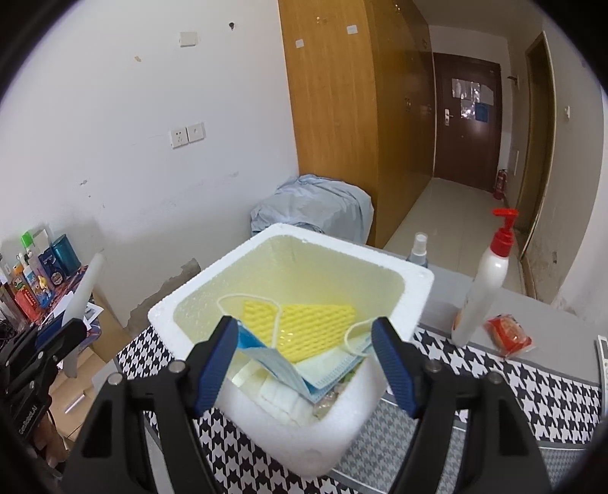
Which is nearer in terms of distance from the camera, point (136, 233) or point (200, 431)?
point (200, 431)

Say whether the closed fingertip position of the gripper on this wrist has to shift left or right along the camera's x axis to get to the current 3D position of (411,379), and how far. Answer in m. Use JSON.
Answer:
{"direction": "right", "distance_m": 0.036}

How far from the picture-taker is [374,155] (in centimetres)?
119.2

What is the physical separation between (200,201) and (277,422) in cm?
116.2

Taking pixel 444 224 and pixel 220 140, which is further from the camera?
pixel 444 224

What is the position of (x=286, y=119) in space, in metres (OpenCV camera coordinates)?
(-0.118, -0.906, 1.321)

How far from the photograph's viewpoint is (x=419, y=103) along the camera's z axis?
5.622 ft

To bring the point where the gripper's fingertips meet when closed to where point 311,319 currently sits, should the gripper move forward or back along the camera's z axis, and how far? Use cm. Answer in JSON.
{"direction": "forward", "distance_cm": 9.6}

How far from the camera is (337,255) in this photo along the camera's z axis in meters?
0.212

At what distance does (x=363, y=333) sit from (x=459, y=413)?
0.177m

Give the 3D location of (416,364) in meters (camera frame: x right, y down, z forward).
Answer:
(0.042, 0.040, 0.075)

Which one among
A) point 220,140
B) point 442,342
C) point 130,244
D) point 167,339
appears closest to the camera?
point 167,339

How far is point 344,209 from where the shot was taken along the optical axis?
3.962 ft

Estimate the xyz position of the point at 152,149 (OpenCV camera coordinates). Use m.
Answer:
(-0.662, -0.474, 0.773)

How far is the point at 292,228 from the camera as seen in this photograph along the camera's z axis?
251 mm

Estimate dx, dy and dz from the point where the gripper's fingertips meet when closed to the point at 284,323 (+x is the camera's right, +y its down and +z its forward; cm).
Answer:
(-2.0, 2.6, 8.9)

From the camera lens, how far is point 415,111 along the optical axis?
1634 millimetres

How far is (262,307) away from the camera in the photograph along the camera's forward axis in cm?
22.0

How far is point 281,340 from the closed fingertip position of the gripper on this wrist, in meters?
0.099

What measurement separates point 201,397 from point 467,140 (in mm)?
3833

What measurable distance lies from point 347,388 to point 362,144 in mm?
1342

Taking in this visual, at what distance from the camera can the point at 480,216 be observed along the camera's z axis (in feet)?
6.757

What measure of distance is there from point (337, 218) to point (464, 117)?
3010mm

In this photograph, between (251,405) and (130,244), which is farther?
(130,244)

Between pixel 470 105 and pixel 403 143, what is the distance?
2.132 metres

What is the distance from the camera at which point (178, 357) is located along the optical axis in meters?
0.128

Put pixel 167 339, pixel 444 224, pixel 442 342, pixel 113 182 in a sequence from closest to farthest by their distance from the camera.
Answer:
pixel 167 339
pixel 442 342
pixel 113 182
pixel 444 224
